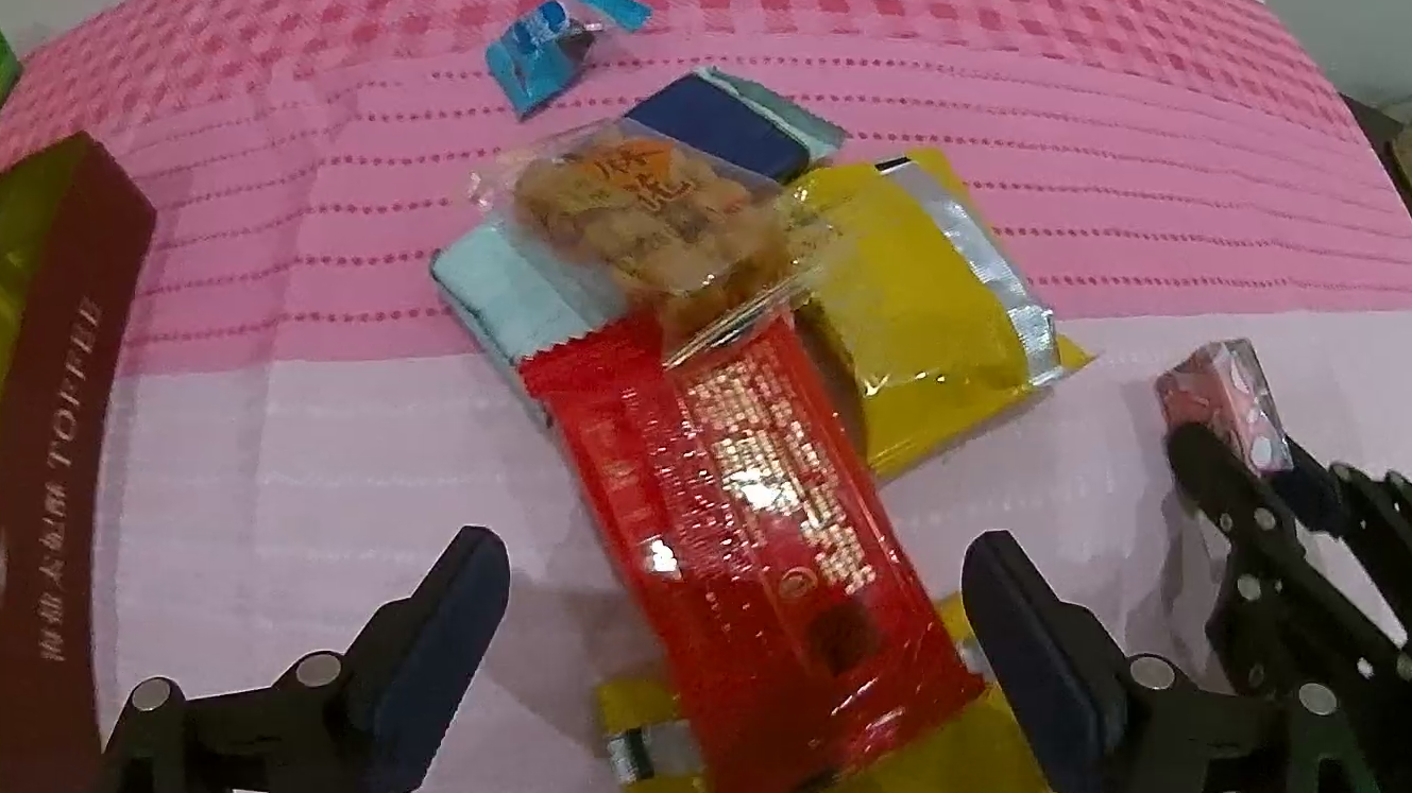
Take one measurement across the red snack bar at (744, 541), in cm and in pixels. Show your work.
Actual span ≈ 5.3 cm
Edges: (632, 593), (872, 483)
Span in the image = √((872 - 632)² + (593 - 483)²) = 264 px
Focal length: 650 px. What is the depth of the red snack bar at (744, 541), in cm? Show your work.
Distance from the camera = focal length · actual span / span in the image = 650 · 5.3 / 264 = 13.0 cm
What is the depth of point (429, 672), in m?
0.074
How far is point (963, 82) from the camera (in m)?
0.237
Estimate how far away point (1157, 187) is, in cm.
22.7
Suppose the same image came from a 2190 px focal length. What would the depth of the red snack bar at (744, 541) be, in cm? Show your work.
Distance from the camera = focal length · actual span / span in the image = 2190 · 5.3 / 264 = 44.0 cm
